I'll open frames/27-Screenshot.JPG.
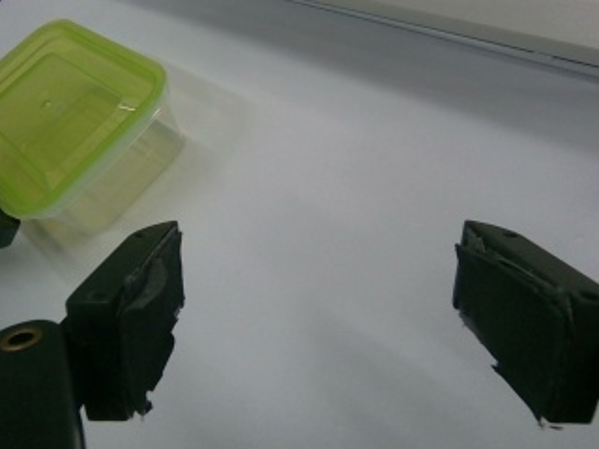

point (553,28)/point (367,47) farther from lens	Point (367,47).
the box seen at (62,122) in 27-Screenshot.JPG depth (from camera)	22.1 cm.
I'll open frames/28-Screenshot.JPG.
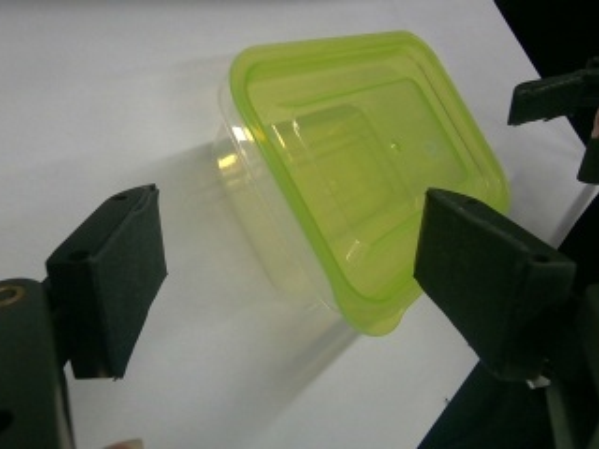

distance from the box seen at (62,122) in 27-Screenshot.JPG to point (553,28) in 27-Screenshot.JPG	26.3 cm.
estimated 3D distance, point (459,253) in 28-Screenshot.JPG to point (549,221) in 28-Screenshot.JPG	33.3 cm.
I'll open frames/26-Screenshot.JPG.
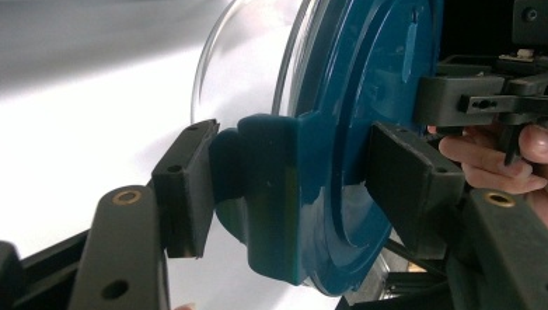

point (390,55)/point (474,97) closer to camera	Point (390,55).
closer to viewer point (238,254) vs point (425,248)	Point (425,248).
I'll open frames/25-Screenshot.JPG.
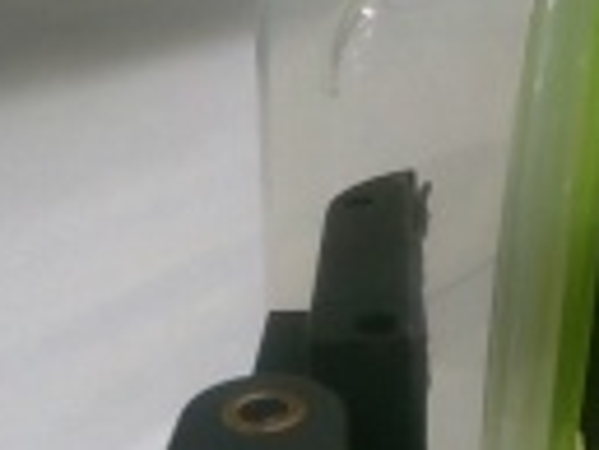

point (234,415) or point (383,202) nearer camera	Point (234,415).
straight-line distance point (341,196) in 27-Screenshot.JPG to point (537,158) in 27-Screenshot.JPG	9.4 cm.
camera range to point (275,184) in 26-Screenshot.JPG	8.8 cm.
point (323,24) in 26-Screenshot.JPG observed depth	8.8 cm.
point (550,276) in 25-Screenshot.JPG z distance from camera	9.6 cm.
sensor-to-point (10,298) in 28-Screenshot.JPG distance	6.5 cm.
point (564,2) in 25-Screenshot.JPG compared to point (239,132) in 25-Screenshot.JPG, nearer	Point (564,2) in 25-Screenshot.JPG.
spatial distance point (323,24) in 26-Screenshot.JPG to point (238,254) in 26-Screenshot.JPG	17.4 cm.
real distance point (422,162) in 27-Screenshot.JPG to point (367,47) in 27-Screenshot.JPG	9.5 cm.
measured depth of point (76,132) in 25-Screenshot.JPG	28.2 cm.
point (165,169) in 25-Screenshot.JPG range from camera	29.2 cm.
